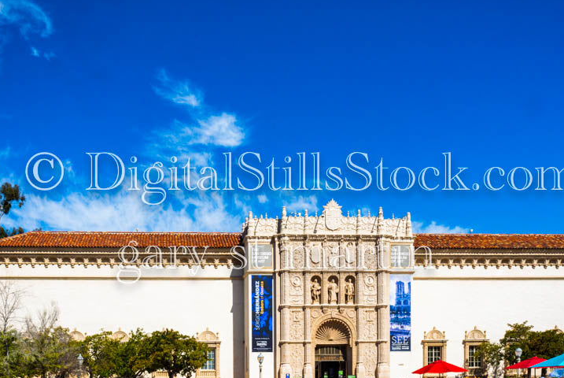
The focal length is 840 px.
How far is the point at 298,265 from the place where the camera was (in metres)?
57.4

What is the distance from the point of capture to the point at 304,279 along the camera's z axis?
57313 millimetres

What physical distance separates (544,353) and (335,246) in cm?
1549

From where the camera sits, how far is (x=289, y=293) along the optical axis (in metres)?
57.0

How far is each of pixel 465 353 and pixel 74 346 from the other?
26532mm

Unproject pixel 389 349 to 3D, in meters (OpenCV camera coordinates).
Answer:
(7.36, 10.94, 56.95)

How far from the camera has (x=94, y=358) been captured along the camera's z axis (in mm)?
51063

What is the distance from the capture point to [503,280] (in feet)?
196

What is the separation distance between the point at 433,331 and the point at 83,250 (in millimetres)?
24702

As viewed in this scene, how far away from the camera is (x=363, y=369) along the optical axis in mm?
56580

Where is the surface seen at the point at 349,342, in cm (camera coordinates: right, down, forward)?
(465, 1052, 5740)

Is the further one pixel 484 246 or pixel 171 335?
pixel 484 246

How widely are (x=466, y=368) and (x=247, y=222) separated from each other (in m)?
18.2

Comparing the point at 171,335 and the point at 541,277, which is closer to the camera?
the point at 171,335

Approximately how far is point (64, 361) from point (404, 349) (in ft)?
74.1

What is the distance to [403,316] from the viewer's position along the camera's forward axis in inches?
2266

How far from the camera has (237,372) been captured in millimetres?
57156

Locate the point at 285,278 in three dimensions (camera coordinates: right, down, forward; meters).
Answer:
(0.27, 6.06, 56.86)

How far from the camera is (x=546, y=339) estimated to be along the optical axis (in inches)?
2132

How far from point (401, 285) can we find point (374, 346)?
4.62 m
